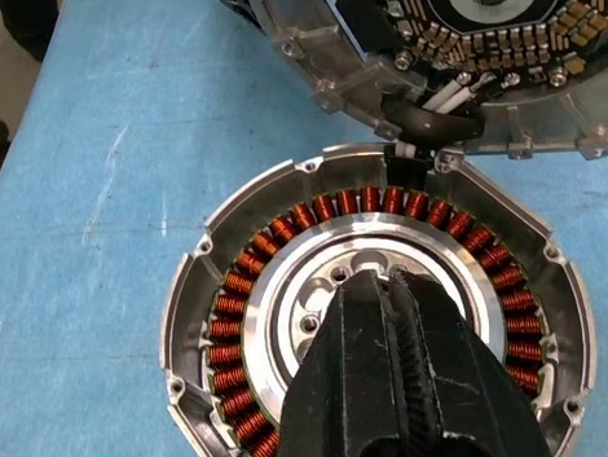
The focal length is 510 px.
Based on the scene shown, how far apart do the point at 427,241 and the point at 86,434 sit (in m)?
0.107

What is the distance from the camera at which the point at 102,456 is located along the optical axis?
13.7cm

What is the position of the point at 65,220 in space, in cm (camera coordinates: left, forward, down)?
(8.1, 17.7, -0.2)

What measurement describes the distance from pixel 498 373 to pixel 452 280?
45 millimetres

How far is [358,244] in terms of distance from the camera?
0.116m

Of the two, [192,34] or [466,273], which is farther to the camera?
[192,34]

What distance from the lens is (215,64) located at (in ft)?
0.657

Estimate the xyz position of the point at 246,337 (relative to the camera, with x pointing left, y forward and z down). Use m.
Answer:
(0.013, 0.113, 0.024)

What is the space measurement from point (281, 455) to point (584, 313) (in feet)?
0.243

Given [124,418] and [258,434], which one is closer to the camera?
[258,434]

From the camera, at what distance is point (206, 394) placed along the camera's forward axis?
0.368ft

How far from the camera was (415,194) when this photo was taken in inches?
4.85

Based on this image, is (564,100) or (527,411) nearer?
(527,411)

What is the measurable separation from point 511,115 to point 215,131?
10.9 centimetres

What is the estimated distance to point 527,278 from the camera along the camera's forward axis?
4.50 inches

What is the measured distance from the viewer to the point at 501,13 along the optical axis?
0.303 ft

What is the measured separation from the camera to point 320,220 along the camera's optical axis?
0.410ft

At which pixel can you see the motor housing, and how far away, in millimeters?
(271, 330), 112 millimeters
